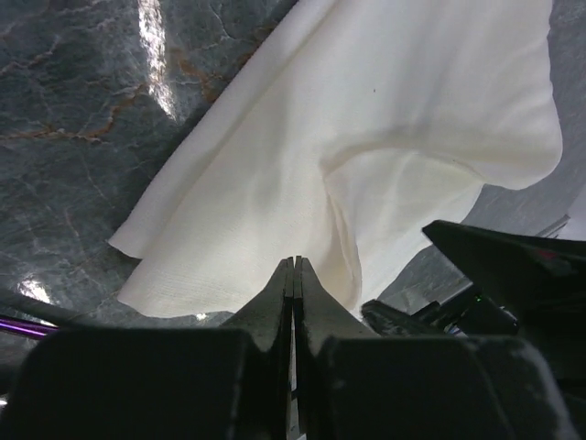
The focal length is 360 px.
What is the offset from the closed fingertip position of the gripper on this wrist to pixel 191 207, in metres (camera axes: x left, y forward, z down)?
(0.043, 0.001, -0.024)

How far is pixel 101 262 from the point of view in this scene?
0.471 ft

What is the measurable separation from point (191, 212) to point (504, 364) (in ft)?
0.444

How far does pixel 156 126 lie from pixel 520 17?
8.21 inches

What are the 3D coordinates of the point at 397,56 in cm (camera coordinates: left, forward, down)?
(-4.8, 17.2, -8.0)

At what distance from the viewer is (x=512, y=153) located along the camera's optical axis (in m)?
0.257

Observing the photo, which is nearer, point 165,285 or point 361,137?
point 165,285

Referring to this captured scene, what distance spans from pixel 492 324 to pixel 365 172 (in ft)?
1.295

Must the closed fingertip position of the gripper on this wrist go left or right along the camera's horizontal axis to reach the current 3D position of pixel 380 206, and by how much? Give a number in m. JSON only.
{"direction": "right", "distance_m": 0.055}

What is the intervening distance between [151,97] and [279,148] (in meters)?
0.059

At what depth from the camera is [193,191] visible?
0.480 ft

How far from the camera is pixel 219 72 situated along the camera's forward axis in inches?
5.00

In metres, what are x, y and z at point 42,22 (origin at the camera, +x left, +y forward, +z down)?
(0.067, 0.093, -0.052)

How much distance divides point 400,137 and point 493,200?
0.209m

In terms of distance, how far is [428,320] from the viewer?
46.5 cm

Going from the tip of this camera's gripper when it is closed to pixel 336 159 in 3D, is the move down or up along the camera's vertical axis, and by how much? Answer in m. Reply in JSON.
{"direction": "up", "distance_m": 0.051}

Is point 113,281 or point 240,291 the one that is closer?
point 113,281

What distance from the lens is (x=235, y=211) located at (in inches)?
6.50

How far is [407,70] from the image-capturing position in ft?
0.595

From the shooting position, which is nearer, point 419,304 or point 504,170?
point 504,170

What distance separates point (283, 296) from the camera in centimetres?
10.2

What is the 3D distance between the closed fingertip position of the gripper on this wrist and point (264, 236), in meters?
0.042

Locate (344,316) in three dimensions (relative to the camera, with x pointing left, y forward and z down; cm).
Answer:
(-1.1, 8.8, 2.3)

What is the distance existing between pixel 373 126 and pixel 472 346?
17.1 centimetres

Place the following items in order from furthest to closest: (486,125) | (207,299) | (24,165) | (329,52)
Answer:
1. (486,125)
2. (207,299)
3. (329,52)
4. (24,165)

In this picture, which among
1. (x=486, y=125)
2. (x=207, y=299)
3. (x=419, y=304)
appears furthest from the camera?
(x=419, y=304)

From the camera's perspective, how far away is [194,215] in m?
0.152
